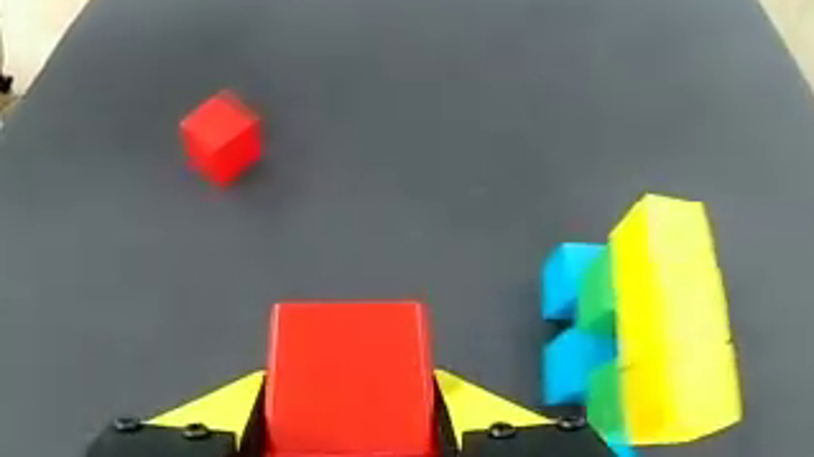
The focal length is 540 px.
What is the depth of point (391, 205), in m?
0.28
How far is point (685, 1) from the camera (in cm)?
44.1
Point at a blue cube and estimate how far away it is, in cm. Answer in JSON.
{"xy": [570, 259], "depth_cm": 24.0}
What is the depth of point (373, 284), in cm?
25.4
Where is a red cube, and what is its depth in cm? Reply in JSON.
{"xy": [218, 131], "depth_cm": 26.6}
